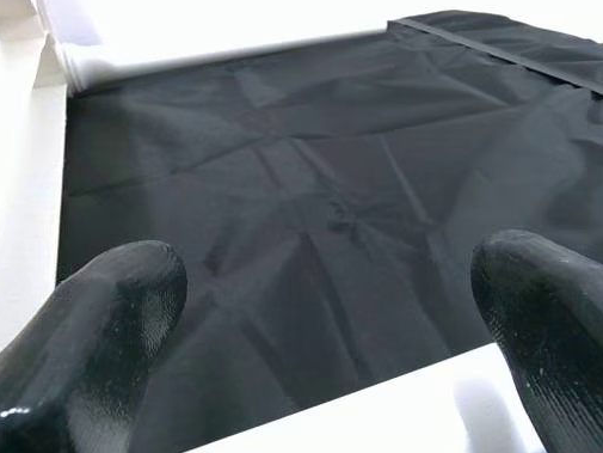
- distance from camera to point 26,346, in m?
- 0.060 meters
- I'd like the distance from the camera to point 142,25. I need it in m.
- 0.575 meters
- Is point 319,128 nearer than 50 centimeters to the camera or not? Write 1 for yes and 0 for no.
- 1
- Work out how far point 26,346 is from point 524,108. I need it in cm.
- 39.7 centimeters
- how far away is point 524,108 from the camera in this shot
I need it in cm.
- 38.0 centimeters
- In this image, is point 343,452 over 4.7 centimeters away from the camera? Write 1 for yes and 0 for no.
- 1
